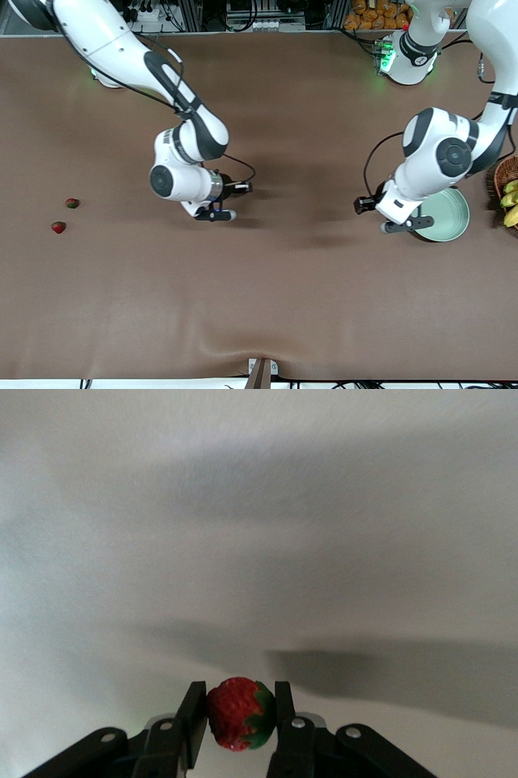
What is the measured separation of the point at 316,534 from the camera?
0.468 ft

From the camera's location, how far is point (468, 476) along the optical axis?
0.111 meters

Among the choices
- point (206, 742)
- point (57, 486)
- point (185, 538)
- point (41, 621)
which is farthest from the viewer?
point (41, 621)

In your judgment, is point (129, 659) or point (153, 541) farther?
point (129, 659)

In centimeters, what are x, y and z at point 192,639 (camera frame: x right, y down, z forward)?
(-4.6, 3.6, 21.0)

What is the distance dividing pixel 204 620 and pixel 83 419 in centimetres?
13.4

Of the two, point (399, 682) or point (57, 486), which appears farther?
point (57, 486)

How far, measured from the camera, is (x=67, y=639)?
0.283 m

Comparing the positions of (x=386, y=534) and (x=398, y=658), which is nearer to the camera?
(x=386, y=534)

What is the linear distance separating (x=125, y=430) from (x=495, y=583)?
0.615ft

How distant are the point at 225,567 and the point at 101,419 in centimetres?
10.5

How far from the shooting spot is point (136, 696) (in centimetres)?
27.2

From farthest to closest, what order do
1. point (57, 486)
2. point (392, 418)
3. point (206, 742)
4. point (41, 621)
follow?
point (41, 621) → point (206, 742) → point (57, 486) → point (392, 418)

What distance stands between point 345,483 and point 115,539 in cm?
15.0

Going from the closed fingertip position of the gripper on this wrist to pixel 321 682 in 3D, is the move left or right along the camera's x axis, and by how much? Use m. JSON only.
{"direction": "right", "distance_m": 0.045}

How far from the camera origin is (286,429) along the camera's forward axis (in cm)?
13.0

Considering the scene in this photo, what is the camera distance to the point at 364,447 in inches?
4.75

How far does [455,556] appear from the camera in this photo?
4.85 inches

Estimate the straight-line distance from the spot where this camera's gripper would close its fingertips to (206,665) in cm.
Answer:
5.8

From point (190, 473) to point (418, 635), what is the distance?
13.5cm

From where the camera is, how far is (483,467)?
108 millimetres

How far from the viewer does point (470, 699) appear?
144 millimetres

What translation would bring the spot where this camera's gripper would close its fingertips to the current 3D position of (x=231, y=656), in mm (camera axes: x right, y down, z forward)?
(-8, -14, 36)

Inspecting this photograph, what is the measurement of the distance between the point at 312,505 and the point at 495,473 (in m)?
0.066

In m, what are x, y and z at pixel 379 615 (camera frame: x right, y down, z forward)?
(0.055, 0.014, 0.147)

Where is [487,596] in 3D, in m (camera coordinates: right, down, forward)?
(0.090, 0.005, 0.124)

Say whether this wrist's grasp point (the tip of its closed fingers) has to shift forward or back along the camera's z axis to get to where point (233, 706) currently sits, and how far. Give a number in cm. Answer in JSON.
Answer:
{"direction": "back", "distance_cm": 3.2}
